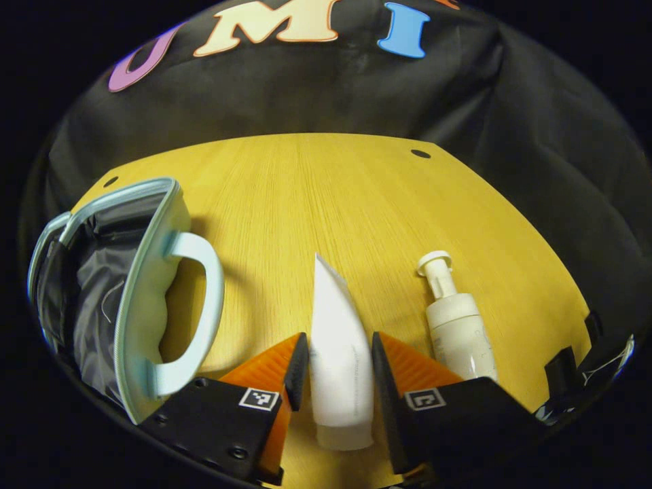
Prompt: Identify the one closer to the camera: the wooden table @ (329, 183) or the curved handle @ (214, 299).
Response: The curved handle sits closer.

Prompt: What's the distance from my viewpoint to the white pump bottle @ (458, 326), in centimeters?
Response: It's about 12.4 centimeters away.

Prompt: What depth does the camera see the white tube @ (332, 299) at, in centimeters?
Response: The depth is 14.8 centimeters.

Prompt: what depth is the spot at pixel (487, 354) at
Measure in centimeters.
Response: It's roughly 10.1 centimeters from the lens.

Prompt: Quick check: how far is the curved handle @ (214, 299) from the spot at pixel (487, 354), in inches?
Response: 7.4 inches or so.

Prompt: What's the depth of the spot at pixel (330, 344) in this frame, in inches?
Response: The spot at pixel (330, 344) sits about 4.8 inches away.

